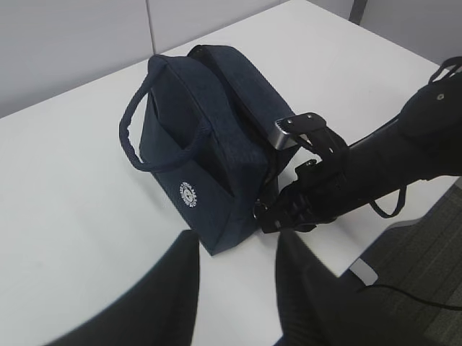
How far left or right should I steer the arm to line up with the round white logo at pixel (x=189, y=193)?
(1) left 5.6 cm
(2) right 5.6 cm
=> 1
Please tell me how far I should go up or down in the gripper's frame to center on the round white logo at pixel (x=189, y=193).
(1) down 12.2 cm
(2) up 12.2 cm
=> 1
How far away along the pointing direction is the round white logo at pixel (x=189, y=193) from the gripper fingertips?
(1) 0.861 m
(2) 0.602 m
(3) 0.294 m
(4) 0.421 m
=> 3
